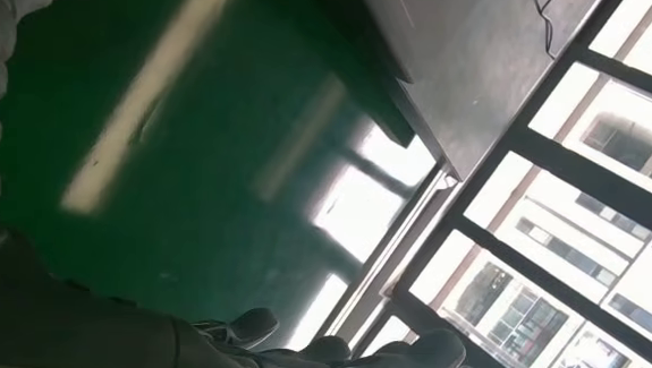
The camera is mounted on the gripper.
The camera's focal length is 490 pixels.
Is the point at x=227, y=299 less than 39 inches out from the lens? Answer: Yes.
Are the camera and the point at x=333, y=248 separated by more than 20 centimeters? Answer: Yes.
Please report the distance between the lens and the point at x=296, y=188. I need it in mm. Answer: 431 millimeters.
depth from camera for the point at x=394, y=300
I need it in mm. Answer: 2153 millimeters.
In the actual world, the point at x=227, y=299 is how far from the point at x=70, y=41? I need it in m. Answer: 0.267 meters.
